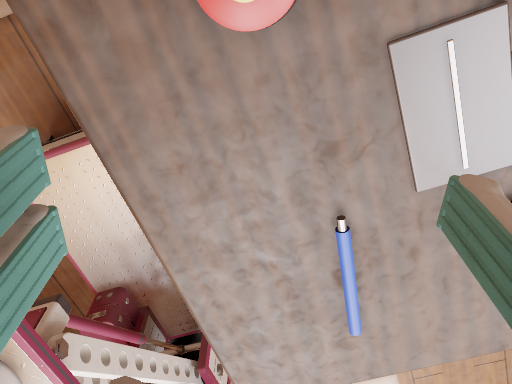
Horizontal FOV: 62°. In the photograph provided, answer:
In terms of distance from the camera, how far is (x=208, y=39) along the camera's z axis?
51.4cm

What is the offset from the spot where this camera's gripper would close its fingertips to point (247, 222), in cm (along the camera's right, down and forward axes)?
(-1.1, 4.5, 51.2)

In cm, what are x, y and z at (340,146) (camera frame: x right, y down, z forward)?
(11.6, -6.2, 58.2)

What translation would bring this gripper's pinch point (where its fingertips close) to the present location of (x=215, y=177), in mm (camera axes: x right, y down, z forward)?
(-56, -22, 474)

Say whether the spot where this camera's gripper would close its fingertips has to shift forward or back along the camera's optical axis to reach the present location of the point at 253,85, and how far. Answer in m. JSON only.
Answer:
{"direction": "forward", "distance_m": 0.408}

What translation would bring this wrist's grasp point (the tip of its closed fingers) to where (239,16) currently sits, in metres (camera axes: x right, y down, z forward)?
(-0.014, -0.174, 0.287)

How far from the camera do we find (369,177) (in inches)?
23.84

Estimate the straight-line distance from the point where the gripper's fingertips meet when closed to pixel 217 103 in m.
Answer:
0.44

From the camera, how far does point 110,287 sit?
142.5cm

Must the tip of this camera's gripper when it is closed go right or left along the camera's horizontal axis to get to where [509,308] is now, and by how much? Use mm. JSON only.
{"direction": "right", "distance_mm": 61}

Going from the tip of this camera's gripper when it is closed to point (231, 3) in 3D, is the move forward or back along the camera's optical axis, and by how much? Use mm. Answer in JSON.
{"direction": "forward", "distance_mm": 279}

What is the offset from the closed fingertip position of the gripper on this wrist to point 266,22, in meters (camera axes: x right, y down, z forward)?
(0.012, -0.171, 0.292)

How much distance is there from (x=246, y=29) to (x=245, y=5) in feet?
0.08

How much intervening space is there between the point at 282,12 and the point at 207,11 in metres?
0.07

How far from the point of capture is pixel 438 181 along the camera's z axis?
0.60 metres

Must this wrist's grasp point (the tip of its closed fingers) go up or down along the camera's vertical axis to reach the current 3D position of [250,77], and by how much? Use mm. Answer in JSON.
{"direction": "up", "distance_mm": 146}

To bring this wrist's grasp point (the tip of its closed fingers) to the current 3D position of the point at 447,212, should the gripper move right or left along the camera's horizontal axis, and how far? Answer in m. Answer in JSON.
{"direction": "right", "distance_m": 0.060}

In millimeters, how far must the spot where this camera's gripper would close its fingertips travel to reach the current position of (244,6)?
334

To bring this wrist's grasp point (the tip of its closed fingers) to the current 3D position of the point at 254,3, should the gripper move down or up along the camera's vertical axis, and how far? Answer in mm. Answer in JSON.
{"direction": "up", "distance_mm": 184}

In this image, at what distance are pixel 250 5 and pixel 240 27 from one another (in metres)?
0.02
